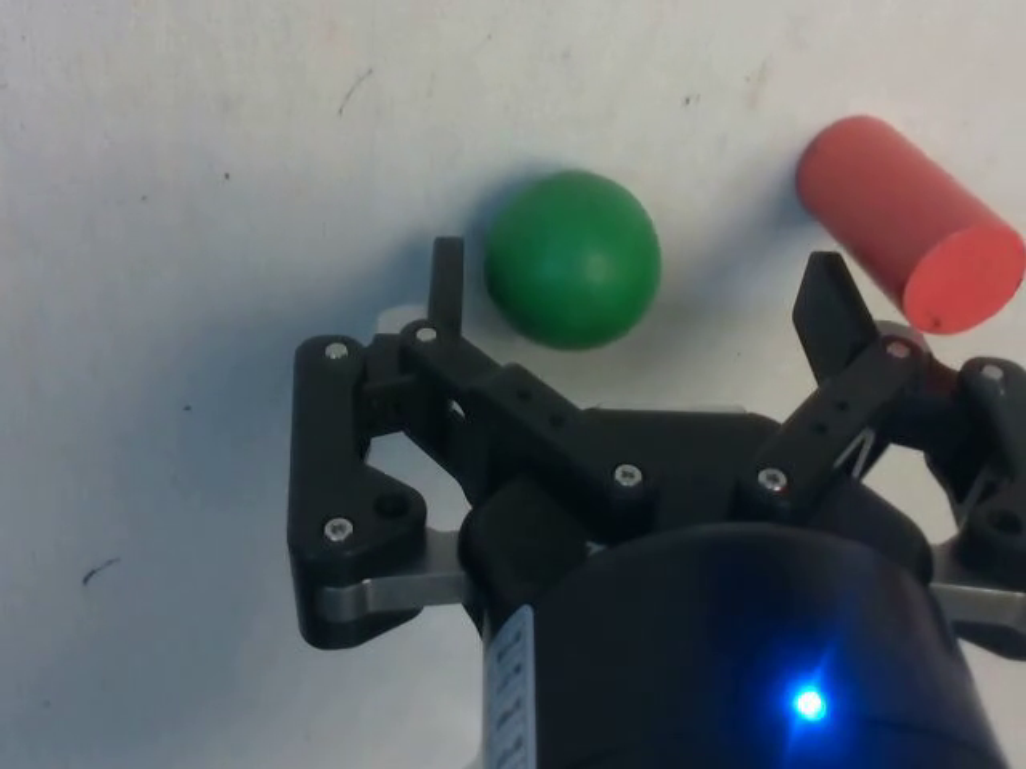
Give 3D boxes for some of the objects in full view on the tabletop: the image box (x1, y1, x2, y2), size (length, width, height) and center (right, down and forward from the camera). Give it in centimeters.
1. green ball: [486, 171, 660, 349]; [3.9, 3.5, 4.0]; [1.3, -3.4, 24.0] cm

